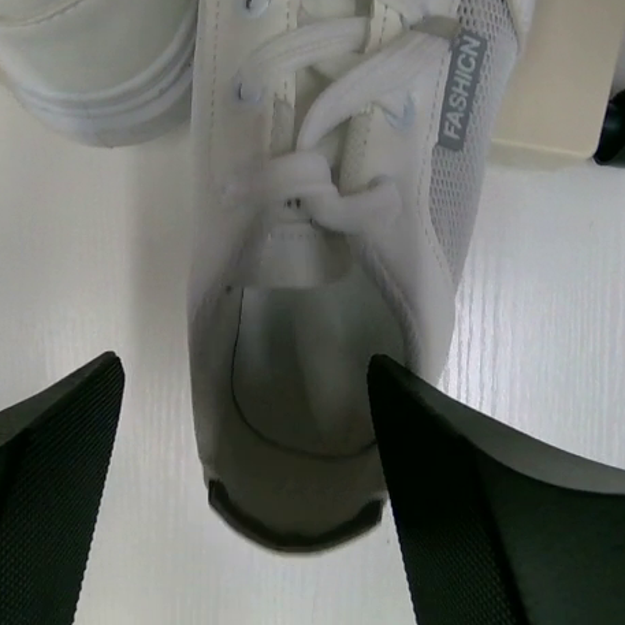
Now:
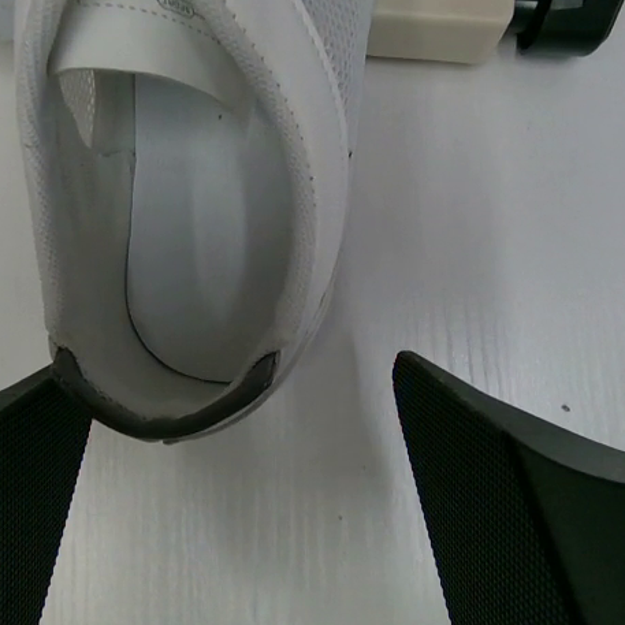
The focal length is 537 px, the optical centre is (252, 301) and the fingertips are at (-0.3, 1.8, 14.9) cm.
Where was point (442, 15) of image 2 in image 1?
[536, 146]
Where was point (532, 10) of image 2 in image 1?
[616, 132]
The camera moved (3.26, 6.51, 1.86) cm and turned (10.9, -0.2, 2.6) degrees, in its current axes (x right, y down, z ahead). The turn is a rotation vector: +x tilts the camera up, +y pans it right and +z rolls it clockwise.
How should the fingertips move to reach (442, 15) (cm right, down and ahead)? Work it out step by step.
Same point in image 1: (536, 146)
Lens distortion: small
With the camera's turn undone = (536, 146) rotated by (-10.9, 0.2, -2.6) degrees = (523, 240)
Shift in y = 240 − 15 = 225 px
Pixels from centre = 240 − 301 = -61 px
Depth = (focal length × move down − pixels from centre × move ahead) ÷ shift = (537 × 6.51 − (-61) × 1.86) ÷ 225 = (3495.87 − (-113.46)) ÷ 225 = 3609.33 ÷ 225 = 16.0 cm
Right of the camera = (x − centre x) × depth ÷ focal length = (442 − 252) × 16.0 ÷ 537 = 5.7 cm
Down from the camera = (y − centre y) × depth ÷ focal length = (15 − 301) × 16.0 ÷ 537 = -8.5 cm
From the fingertips = (right, down, depth) − fingertips = (5.7, -8.5, 16.0) − (-0.3, 1.8, 14.9) = (6.0, -10.3, 1.1) cm
Between the fingers? no
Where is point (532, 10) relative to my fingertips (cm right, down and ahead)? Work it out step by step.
Same point in image 1: (616, 132)
Lens distortion: small
With the camera's turn undone = (616, 132) rotated by (-10.9, 0.2, -2.6) degrees = (598, 223)
Shift in y = 223 − 10 = 213 px
Pixels from centre = 223 − 301 = -78 px
Depth = (focal length × move down − pixels from centre × move ahead) ÷ shift = (537 × 6.51 − (-78) × 1.86) ÷ 213 = (3495.87 − (-145.08)) ÷ 213 = 3640.95 ÷ 213 = 17.1 cm
Right of the camera ≈ 9.0 cm
Down from the camera ≈ -9.4 cm
From the fingertips = (right, down, depth) − fingertips = (9.0, -9.4, 17.1) − (-0.3, 1.8, 14.9) = (9.3, -11.2, 2.2) cm
Between the fingers? no
